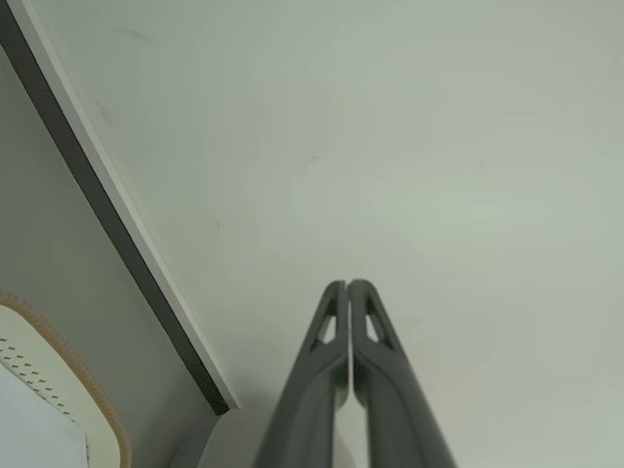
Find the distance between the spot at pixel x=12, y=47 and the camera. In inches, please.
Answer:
roughly 21.7 inches
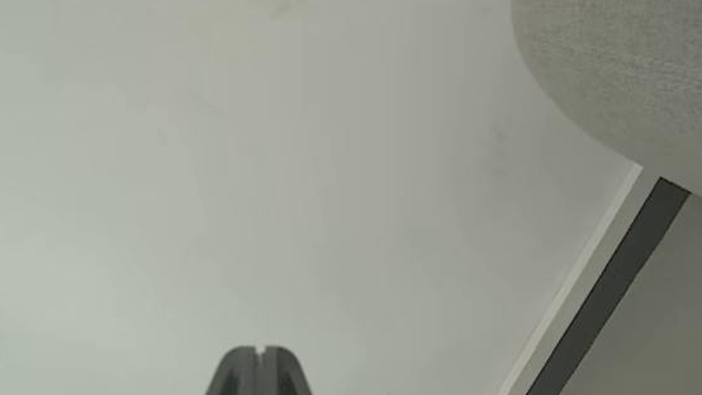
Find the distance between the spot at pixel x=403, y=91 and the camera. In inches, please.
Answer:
roughly 22.7 inches
